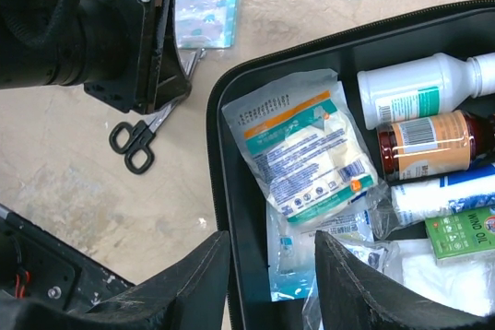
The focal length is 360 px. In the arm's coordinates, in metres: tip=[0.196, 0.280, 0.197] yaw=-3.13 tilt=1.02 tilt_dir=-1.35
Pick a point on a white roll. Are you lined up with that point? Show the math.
White roll: at (455, 193)
Going straight down, the gripper lands at: (338, 238)
Error right in the image ≈ 0.090 m
Error up in the image ≈ 0.032 m
Image right, in the arm's axes = (cos(yaw), sin(yaw)) = (cos(-3.13), sin(-3.13)) = (-1.000, -0.012)
Image up, in the arm's axes = (-sin(yaw), cos(yaw)) = (0.012, -1.000)
Move = error right * image right + error up * image up = 0.090 * (-1.000, -0.012) + 0.032 * (0.012, -1.000) = (-0.090, -0.033) m
Goal = tip + move = (0.196, 0.280) + (-0.090, -0.033) = (0.106, 0.247) m
Distance to move = sqrt((-0.090)^2 + (-0.033)^2) = 0.096 m
Lined up (within 0.02 m)? 0.096 >= 0.02, so no
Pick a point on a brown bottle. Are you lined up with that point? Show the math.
Brown bottle: at (441, 144)
Going straight down, the gripper lands at: (338, 238)
Error right in the image ≈ 0.082 m
Error up in the image ≈ 0.065 m
Image right, in the arm's axes = (cos(yaw), sin(yaw)) = (cos(-3.13), sin(-3.13)) = (-1.000, -0.012)
Image up, in the arm's axes = (-sin(yaw), cos(yaw)) = (0.012, -1.000)
Move = error right * image right + error up * image up = 0.082 * (-1.000, -0.012) + 0.065 * (0.012, -1.000) = (-0.081, -0.066) m
Goal = tip + move = (0.196, 0.280) + (-0.081, -0.066) = (0.115, 0.214) m
Distance to move = sqrt((-0.081)^2 + (-0.066)^2) = 0.104 m
Lined up (within 0.02 m)? 0.104 >= 0.02, so no
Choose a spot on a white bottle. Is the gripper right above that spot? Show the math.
White bottle: at (430, 85)
Going straight down, the gripper lands at: (338, 238)
Error right in the image ≈ 0.076 m
Error up in the image ≈ 0.107 m
Image right, in the arm's axes = (cos(yaw), sin(yaw)) = (cos(-3.13), sin(-3.13)) = (-1.000, -0.012)
Image up, in the arm's axes = (-sin(yaw), cos(yaw)) = (0.012, -1.000)
Move = error right * image right + error up * image up = 0.076 * (-1.000, -0.012) + 0.107 * (0.012, -1.000) = (-0.075, -0.108) m
Goal = tip + move = (0.196, 0.280) + (-0.075, -0.108) = (0.121, 0.172) m
Distance to move = sqrt((-0.075)^2 + (-0.108)^2) = 0.131 m
Lined up (within 0.02 m)? 0.131 >= 0.02, so no
